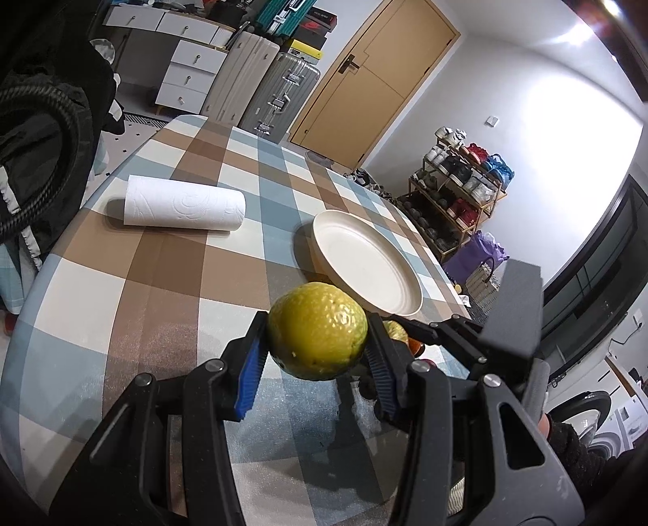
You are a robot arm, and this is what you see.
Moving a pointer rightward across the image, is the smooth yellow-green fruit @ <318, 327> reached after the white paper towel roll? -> Yes.
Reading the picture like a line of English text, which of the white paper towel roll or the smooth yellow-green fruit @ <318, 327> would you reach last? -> The smooth yellow-green fruit.
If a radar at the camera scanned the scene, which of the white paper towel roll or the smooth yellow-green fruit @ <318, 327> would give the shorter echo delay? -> The smooth yellow-green fruit.
